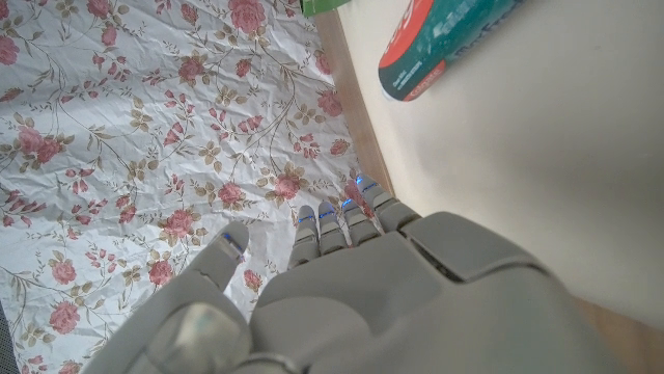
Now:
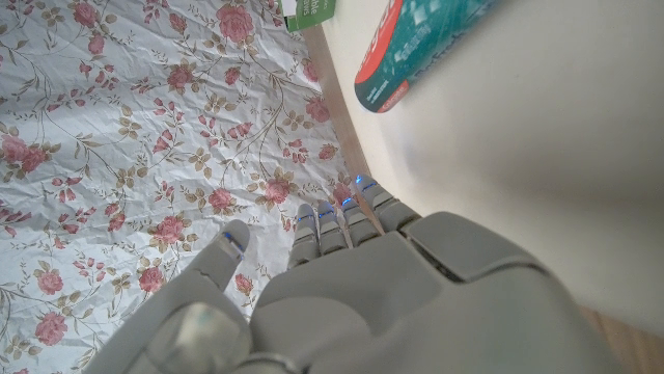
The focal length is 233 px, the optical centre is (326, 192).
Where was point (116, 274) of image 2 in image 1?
[127, 266]
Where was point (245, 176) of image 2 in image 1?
[255, 170]
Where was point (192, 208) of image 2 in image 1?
[202, 202]
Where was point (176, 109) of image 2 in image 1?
[187, 102]
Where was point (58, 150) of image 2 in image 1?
[72, 141]
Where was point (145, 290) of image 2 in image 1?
[155, 283]
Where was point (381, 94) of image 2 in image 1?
[411, 77]
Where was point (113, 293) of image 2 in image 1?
[124, 285]
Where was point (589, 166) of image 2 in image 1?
out of view
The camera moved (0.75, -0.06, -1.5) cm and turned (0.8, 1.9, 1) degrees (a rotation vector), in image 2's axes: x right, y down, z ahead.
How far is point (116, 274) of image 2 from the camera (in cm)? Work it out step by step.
In image 1: (127, 266)
Lens distortion: small
Without the rotation = (127, 266) rotated by (-0.8, -1.9, -1) degrees = (114, 276)
Shift in x = 114 − 116 = -2 px, too small to triangulate
Depth ≈ 49.8 cm
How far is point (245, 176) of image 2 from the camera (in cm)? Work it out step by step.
In image 1: (255, 170)
Lens distortion: small
Without the rotation = (255, 170) rotated by (-0.8, -1.9, -1) degrees = (246, 174)
Shift in y = 174 − 176 = -2 px, too small to triangulate
Depth ≈ 53.1 cm
